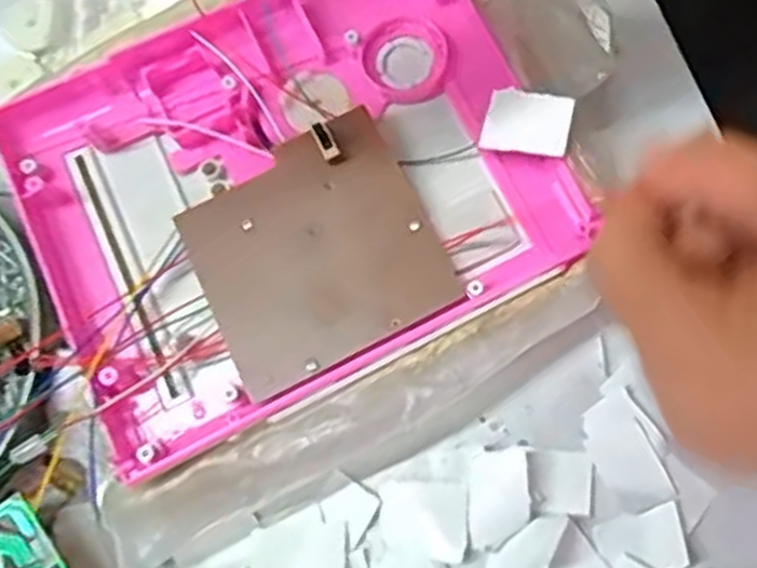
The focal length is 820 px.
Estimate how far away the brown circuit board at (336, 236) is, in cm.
26.6
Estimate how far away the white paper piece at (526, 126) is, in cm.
27.1
